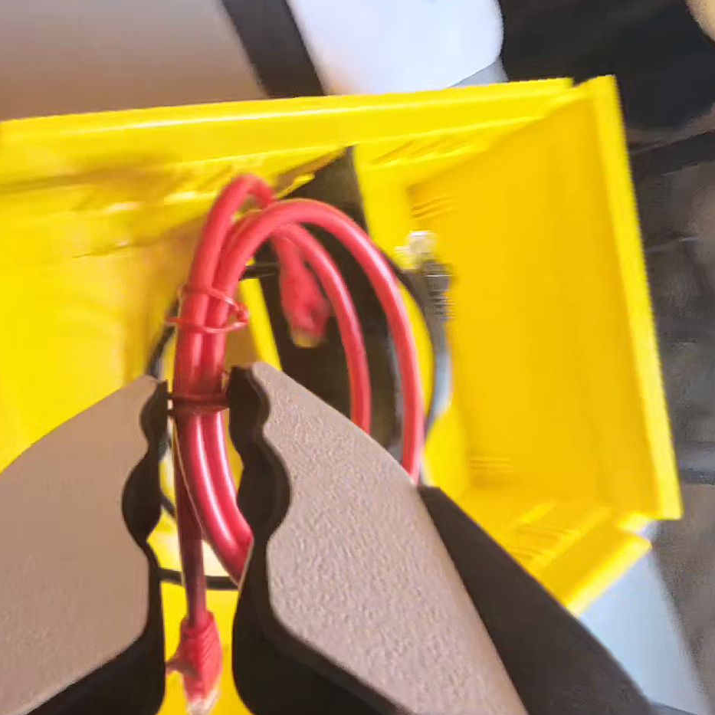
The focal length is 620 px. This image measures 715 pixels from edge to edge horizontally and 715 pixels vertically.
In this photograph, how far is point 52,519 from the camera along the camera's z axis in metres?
0.078

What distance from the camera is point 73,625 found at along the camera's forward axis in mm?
64

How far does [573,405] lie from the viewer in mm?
359

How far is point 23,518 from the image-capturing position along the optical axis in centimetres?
7.7

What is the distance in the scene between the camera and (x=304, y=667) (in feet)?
0.215

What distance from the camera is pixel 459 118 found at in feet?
0.890
